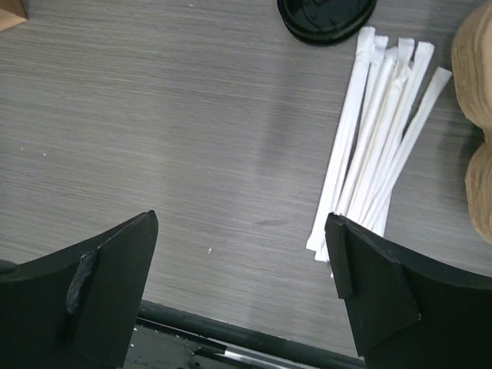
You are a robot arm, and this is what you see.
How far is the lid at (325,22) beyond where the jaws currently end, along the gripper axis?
About 21.9 cm
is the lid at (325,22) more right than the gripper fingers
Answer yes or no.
Yes
